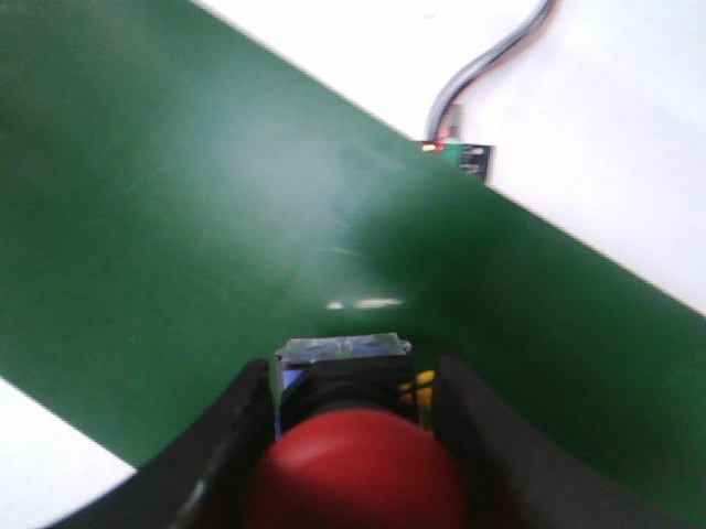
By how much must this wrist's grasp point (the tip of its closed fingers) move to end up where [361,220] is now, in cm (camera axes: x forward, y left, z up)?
(7.0, -0.1, 4.3)

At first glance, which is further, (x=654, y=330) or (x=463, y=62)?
(x=463, y=62)

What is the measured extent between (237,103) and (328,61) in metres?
0.073

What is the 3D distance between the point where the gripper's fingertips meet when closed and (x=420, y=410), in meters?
0.036

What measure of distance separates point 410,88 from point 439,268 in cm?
10.0

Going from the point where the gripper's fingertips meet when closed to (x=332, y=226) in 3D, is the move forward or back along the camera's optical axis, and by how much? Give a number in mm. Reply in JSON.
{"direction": "forward", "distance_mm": 71}

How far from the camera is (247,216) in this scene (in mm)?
191

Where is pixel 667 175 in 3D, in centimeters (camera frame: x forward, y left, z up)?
(23.8, -13.8, 3.3)

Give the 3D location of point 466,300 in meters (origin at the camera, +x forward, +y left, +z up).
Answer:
(0.184, -0.039, -0.016)

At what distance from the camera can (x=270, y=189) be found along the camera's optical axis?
0.623 feet

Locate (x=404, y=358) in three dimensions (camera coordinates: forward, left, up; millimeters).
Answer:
(110, -11, -22)

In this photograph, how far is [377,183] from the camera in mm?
185

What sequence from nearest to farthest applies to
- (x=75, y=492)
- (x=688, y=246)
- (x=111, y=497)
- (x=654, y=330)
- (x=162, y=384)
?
(x=111, y=497), (x=654, y=330), (x=162, y=384), (x=688, y=246), (x=75, y=492)

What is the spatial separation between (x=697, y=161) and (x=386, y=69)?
0.141 meters

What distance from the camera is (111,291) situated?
19.9 cm

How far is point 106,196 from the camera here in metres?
0.198

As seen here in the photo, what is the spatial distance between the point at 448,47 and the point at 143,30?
128 mm

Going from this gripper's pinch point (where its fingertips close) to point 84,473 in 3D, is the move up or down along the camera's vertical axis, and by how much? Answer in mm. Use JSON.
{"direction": "down", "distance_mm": 82}

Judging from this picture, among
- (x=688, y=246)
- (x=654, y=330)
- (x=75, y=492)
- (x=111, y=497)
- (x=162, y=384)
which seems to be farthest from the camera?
(x=75, y=492)

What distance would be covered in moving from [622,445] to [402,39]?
0.184m

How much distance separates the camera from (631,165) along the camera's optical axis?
0.239 m

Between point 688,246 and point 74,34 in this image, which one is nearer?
point 74,34

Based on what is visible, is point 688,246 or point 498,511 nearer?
point 498,511

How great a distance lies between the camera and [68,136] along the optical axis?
198mm

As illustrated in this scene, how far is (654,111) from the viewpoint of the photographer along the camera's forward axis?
9.40 inches

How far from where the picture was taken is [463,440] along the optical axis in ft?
0.295

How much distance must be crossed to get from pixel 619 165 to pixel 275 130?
15.3 cm
